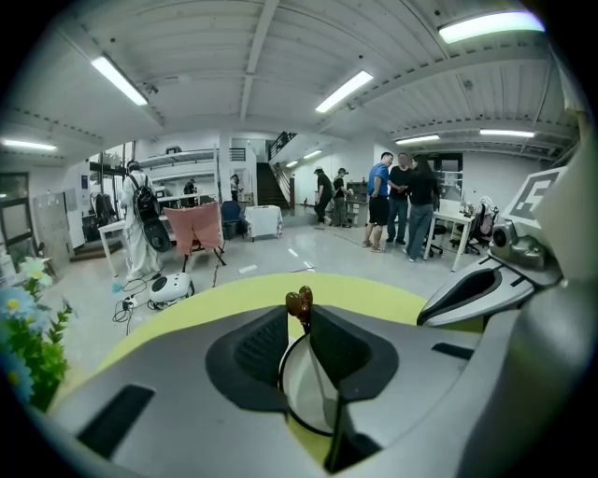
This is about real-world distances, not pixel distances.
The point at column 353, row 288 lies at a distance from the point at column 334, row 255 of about 2.0 metres.
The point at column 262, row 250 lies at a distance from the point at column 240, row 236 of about 1.1 metres.
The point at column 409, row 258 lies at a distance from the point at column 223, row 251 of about 3.1 metres.
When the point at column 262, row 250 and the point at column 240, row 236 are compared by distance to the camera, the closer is the point at column 262, row 250.
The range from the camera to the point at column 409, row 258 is 2.0 metres.
